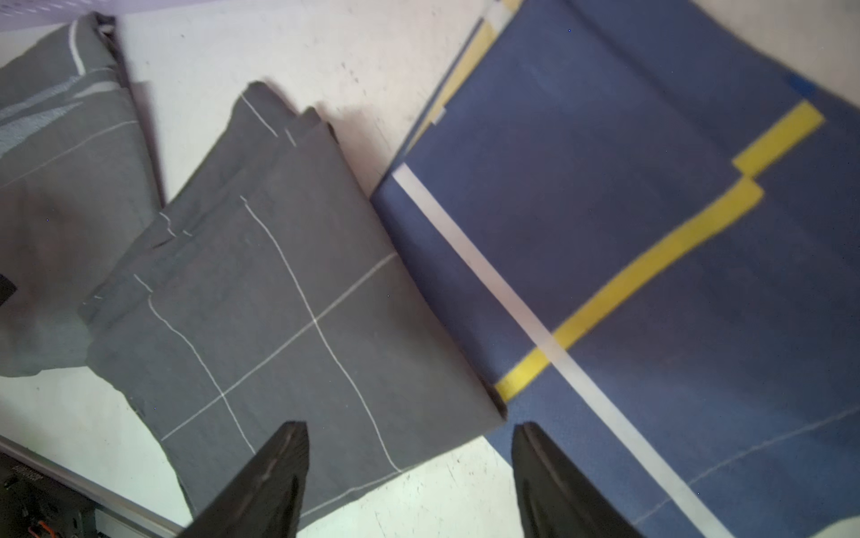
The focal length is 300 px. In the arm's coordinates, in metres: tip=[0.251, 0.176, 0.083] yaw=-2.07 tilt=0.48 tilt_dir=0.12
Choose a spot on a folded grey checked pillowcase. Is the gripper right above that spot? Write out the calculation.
Folded grey checked pillowcase: at (288, 326)
Going straight down, the gripper lands at: (456, 364)
Offset right in the picture ≈ -0.103 m
Offset up in the picture ≈ 0.011 m
Picture right, in the arm's axes = (cos(yaw), sin(yaw)) = (cos(-2.07), sin(-2.07)) = (-0.479, -0.878)
Picture up, in the arm's axes = (-sin(yaw), cos(yaw)) = (0.878, -0.479)
Move = offset right × picture right + offset up × picture up = -0.103 × (-0.479, -0.878) + 0.011 × (0.878, -0.479) = (0.059, 0.085) m
Target = tip + move = (0.251, 0.176) + (0.059, 0.085) = (0.310, 0.261) m
Length of the move = √(0.059² + 0.085²) = 0.103 m
Lined up (within 0.02 m)? 0.103 ≥ 0.02, so no
